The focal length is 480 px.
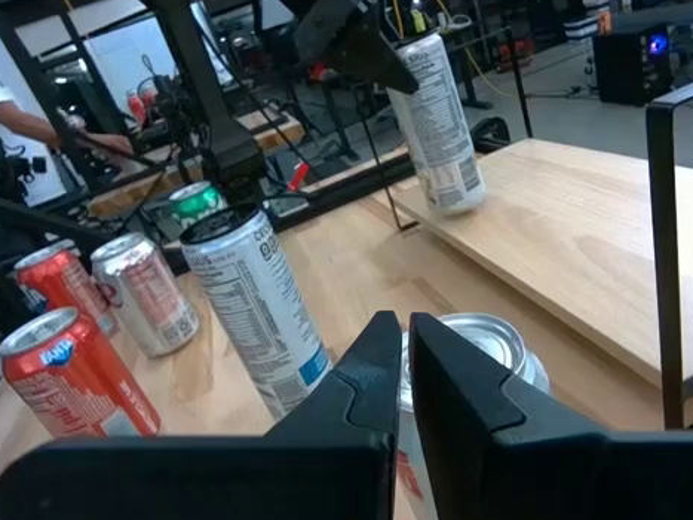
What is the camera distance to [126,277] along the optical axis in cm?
52.2

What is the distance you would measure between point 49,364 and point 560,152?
520 mm

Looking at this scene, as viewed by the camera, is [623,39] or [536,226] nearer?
[536,226]

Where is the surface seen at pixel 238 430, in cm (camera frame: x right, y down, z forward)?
(-8.9, 14.0, 40.0)

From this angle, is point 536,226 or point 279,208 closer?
point 536,226

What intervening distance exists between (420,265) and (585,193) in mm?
161

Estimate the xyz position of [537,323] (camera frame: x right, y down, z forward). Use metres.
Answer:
(0.135, 0.044, 0.330)

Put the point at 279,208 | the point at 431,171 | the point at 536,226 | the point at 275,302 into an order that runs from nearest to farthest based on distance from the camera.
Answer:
1. the point at 275,302
2. the point at 536,226
3. the point at 431,171
4. the point at 279,208

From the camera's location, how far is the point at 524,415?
0.199 ft

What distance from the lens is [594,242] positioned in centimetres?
34.1

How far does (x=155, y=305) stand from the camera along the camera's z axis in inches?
21.28

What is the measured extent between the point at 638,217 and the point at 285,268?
0.267 metres

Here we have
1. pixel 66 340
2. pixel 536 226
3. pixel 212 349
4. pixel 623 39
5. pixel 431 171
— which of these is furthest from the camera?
pixel 623 39

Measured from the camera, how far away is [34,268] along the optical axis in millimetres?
611

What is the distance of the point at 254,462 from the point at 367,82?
0.381 meters

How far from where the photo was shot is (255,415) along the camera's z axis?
0.411 m

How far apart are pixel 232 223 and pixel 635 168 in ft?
1.215

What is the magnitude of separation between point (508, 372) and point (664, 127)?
5.73 inches

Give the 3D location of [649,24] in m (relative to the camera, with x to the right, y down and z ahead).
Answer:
(1.843, -1.432, 2.796)

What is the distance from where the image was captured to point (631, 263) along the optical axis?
1.000ft

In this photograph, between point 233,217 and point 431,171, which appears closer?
point 233,217

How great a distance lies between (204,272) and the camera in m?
0.303

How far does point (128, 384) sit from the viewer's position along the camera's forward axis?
1.304ft
